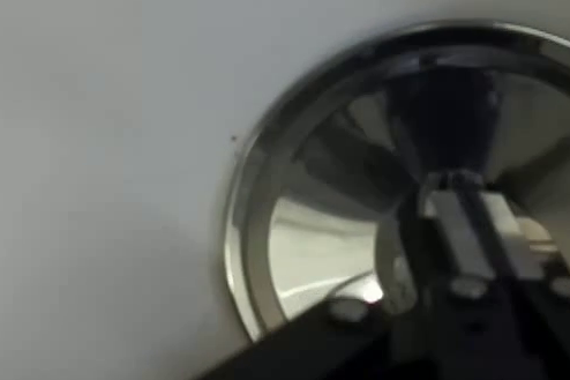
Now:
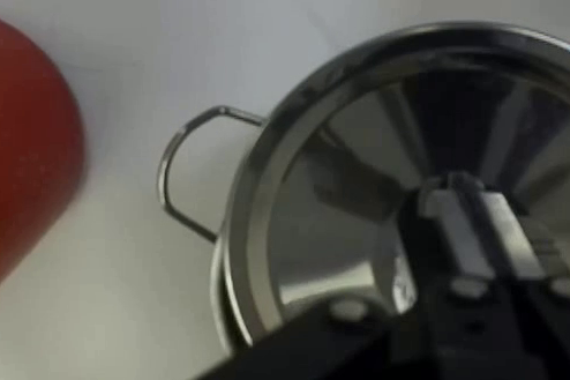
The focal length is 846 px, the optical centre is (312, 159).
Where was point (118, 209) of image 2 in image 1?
out of view
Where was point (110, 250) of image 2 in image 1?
out of view
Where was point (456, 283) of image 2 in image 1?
on the gripper
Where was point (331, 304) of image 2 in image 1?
on the gripper
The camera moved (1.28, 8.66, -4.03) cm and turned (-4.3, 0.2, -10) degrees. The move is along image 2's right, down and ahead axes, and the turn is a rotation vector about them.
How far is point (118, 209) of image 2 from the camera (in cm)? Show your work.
In image 1: out of view, so can't triangulate
Estimated depth: about 27.2 cm
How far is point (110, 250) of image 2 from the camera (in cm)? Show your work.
In image 1: out of view, so can't triangulate
Estimated depth: about 27.8 cm
